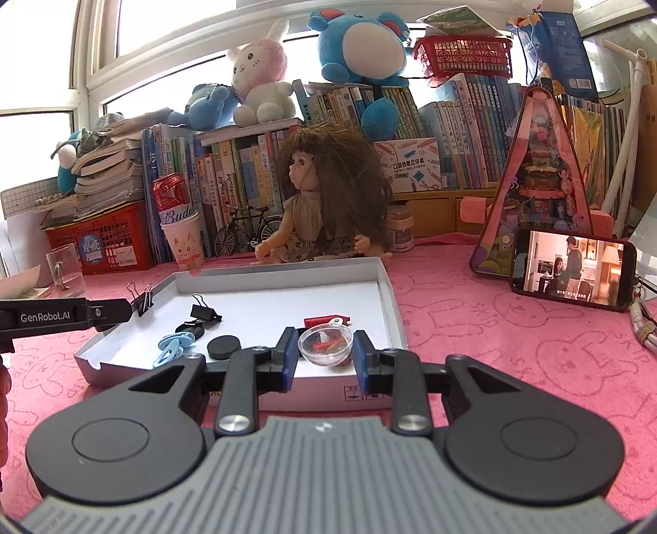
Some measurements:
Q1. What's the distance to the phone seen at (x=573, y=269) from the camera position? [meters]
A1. 0.267 m

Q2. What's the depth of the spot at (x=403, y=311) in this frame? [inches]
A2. 12.6 in

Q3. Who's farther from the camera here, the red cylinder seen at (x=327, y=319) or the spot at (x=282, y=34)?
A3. The spot at (x=282, y=34)

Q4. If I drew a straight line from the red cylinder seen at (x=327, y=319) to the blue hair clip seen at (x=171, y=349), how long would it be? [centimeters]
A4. 15.8 cm

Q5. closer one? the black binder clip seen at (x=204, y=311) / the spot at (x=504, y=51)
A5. The black binder clip seen at (x=204, y=311)

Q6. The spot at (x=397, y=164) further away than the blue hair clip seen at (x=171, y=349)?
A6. Yep

